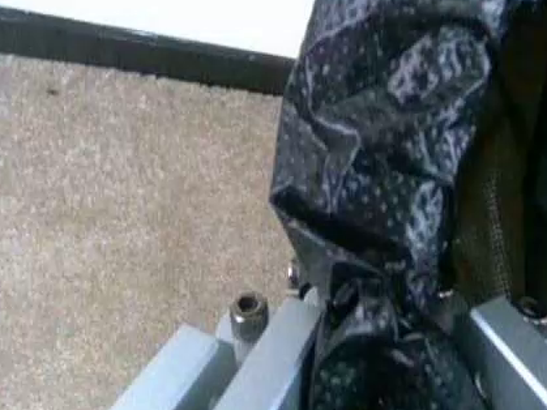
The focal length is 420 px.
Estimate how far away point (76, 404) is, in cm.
36.9
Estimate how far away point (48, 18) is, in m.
0.426
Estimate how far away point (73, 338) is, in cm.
38.6
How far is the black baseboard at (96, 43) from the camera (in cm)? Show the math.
Actual size: about 4.1 cm
Edge pixels: (93, 64), (100, 25)
Size in pixels = sqrt((100 - 93)^2 + (64 - 25)^2) = 40 px
Distance = focal length * actual size / size in pixels = 420 * 4.1 / 40 = 43.0 cm
